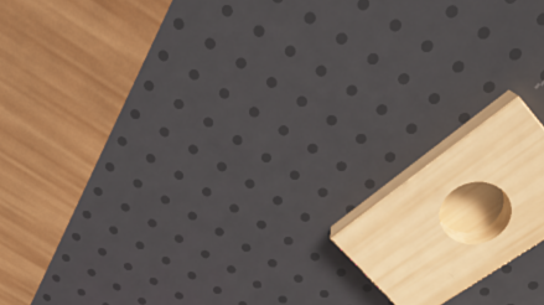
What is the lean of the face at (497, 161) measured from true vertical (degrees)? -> 90
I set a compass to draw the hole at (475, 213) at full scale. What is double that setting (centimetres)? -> 2
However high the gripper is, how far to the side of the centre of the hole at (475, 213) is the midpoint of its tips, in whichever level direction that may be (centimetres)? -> 5
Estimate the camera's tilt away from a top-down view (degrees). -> 20
